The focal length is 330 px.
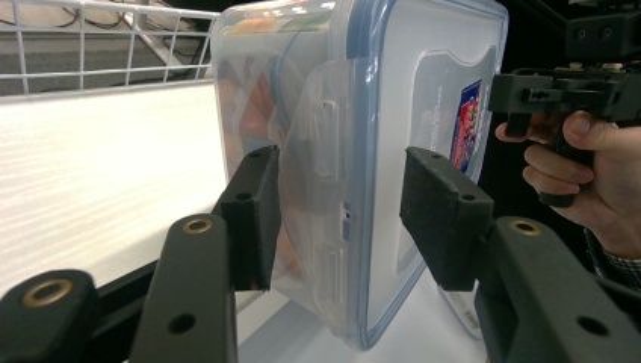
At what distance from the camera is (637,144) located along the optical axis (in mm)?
220

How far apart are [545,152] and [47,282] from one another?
0.32 m

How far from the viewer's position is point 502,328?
0.07m

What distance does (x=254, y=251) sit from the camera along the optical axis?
0.08 meters

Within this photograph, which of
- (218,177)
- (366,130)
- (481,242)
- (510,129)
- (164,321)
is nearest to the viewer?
(164,321)

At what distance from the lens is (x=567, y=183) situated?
0.862ft

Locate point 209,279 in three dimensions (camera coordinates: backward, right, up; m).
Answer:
(-0.061, -0.021, -0.018)

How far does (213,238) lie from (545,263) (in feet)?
0.23

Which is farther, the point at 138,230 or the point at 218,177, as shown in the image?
the point at 218,177

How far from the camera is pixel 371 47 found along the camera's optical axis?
95 mm

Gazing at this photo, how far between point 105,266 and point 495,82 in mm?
359

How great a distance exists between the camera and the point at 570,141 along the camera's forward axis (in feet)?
0.74

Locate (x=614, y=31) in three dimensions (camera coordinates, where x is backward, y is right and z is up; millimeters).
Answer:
(-233, 210, 108)

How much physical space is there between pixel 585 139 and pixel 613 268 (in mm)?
144

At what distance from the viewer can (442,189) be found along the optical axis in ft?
0.29

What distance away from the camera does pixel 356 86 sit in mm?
99

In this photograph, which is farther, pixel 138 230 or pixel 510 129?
pixel 138 230
